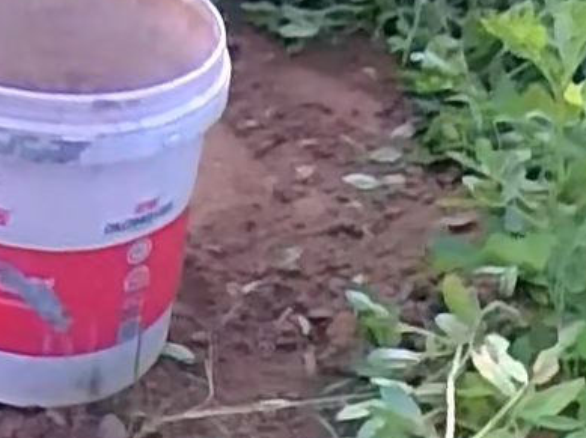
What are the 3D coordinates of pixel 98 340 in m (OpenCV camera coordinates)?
(-0.190, 0.119, 0.992)

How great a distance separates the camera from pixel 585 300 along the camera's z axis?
983mm

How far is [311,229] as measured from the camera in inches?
51.81

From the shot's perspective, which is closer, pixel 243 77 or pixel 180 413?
pixel 180 413

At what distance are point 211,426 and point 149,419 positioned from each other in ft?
0.21

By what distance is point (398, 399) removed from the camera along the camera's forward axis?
3.294 ft

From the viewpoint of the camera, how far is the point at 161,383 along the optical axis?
1076mm

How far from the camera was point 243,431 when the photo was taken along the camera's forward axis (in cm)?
104.9

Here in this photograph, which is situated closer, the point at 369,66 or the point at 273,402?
the point at 273,402

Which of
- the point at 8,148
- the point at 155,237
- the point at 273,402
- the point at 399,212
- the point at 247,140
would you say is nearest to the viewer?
the point at 8,148

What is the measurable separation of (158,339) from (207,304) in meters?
0.14

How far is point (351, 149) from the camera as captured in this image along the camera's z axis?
1.49 metres

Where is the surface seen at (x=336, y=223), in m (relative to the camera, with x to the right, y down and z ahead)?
(0.056, 0.006, 1.327)

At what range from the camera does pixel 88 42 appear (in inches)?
43.95

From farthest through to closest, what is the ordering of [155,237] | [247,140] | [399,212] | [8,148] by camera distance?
1. [247,140]
2. [399,212]
3. [155,237]
4. [8,148]

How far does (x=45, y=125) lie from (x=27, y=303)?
21.1cm

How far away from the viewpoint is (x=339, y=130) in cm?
150.9

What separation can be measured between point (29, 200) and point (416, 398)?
1.373 feet

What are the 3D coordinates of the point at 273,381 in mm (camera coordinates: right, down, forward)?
(-21, 178, 1119)

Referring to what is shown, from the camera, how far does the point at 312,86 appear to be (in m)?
1.62

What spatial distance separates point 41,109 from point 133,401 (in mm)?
363

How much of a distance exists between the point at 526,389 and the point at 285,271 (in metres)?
0.45

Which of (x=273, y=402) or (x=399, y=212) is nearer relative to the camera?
(x=273, y=402)
